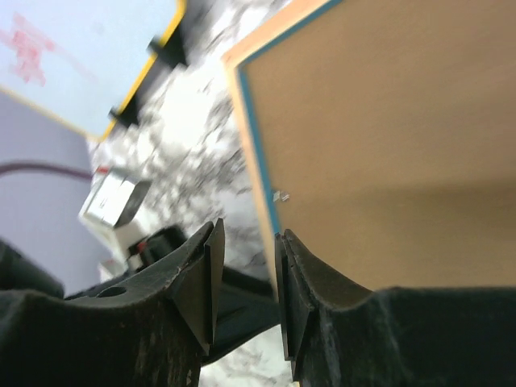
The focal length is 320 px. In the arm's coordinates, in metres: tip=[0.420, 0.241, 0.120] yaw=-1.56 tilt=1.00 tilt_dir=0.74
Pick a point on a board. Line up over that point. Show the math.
Board: at (76, 60)
Spot straight below the gripper: (360, 203)
Gap right in the picture ≈ -0.307 m
Gap up in the picture ≈ 0.134 m
Picture right, in the arm's axes = (cos(yaw), sin(yaw)) = (cos(-1.56), sin(-1.56)) = (0.011, -1.000)
Picture up, in the arm's axes = (-sin(yaw), cos(yaw)) = (1.000, 0.011)
Move = gap right * picture right + gap up * picture up = -0.307 * (0.011, -1.000) + 0.134 * (1.000, 0.011) = (0.131, 0.308) m
Target = tip + move = (0.420, 0.241) + (0.131, 0.308) = (0.551, 0.549) m
Length of the move = sqrt(0.131^2 + 0.308^2) = 0.335 m
Already lined up (within 0.02 m)? 0.335 >= 0.02, so no
